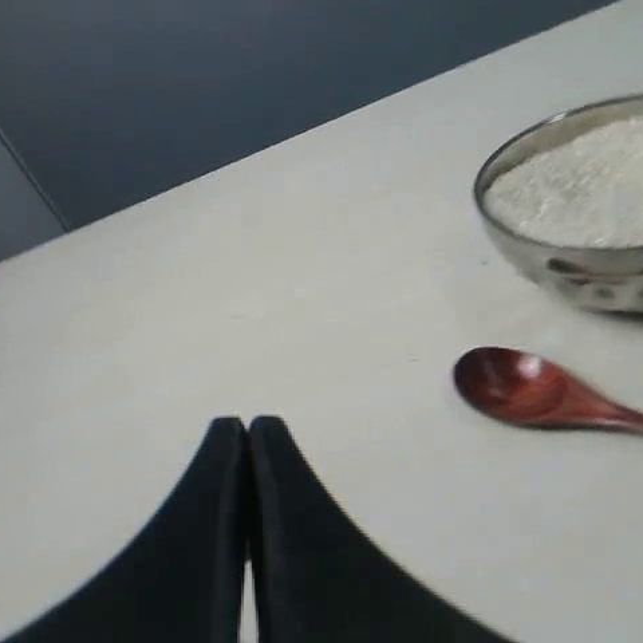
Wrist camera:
- side offset from the gripper to the bowl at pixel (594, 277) (inches): 6.0 right
- the spoon along-axis distance ahead of gripper (inches): 7.0
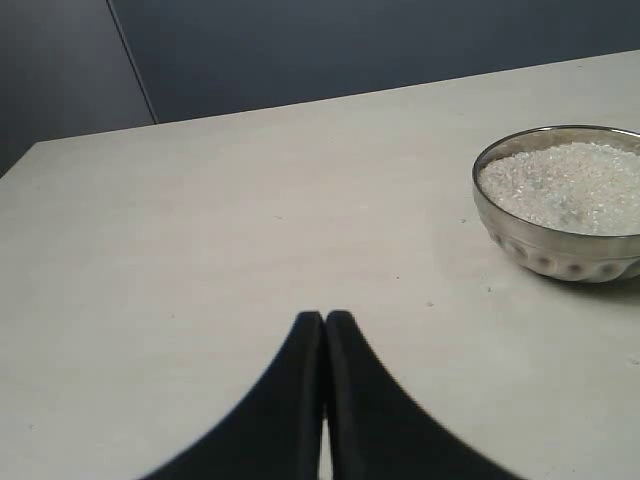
- side offset from the gripper to the bowl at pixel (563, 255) (inches): 5.7 right
- the bowl along-axis distance ahead of gripper (inches): 6.6
